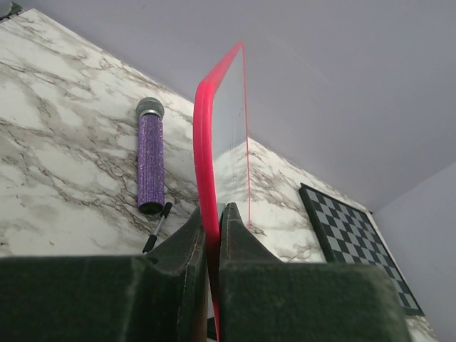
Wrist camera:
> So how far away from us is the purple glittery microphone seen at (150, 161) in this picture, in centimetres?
Estimated at 42 centimetres.
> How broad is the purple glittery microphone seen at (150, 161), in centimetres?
I'd put it at 4 centimetres.
